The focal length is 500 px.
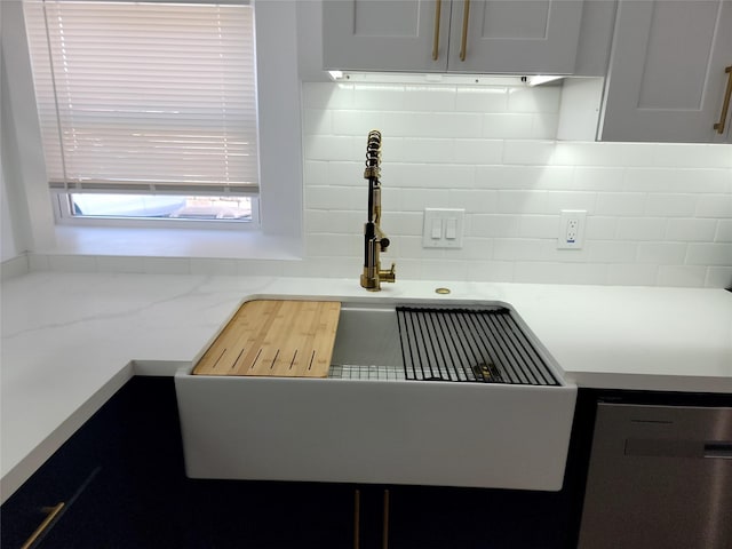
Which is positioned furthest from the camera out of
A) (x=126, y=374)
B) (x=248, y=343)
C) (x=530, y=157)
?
(x=530, y=157)

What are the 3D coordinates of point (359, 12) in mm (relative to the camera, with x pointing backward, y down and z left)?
(-1154, -608, 15)

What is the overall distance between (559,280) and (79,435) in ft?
4.68

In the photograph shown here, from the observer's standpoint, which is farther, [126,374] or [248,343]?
[248,343]

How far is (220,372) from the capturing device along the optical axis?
1.09 metres

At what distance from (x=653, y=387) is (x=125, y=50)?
1.88 metres

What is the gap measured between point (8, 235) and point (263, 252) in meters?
0.82

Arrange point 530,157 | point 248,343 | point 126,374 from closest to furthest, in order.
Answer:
point 126,374 → point 248,343 → point 530,157

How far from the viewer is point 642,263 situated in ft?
5.41

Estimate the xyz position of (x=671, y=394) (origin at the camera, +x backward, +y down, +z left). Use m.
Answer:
(-1.11, 0.27, -0.68)

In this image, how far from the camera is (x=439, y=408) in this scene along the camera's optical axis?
3.51 feet

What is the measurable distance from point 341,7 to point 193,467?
1.09 metres

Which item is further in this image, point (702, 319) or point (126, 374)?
point (702, 319)

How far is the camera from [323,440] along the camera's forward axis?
3.58 ft

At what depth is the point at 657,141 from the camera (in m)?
1.23

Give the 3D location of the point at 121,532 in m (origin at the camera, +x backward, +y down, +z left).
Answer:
(-1.06, 0.55, 0.52)

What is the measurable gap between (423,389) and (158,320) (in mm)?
707

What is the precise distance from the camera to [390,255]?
166 cm

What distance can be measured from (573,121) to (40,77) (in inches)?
68.6

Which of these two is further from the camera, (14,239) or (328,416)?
(14,239)

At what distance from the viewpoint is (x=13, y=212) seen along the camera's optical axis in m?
1.65

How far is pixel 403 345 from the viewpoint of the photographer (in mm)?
1256

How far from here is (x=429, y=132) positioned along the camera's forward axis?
1549 millimetres
